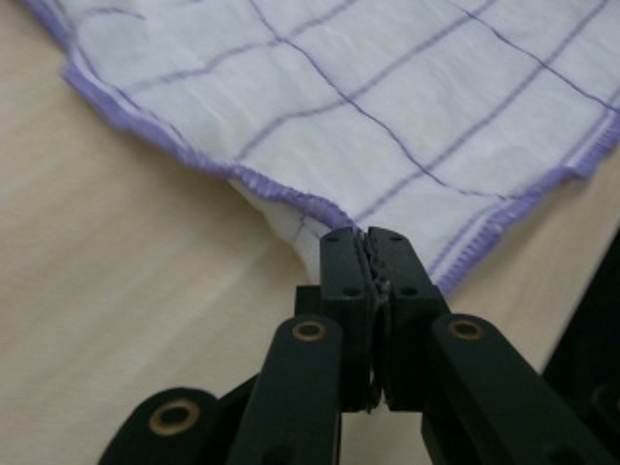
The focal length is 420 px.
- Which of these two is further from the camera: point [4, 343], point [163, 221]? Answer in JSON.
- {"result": "point [163, 221]"}
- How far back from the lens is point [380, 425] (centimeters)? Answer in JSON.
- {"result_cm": 13.8}
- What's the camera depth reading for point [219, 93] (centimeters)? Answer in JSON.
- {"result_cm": 18.0}
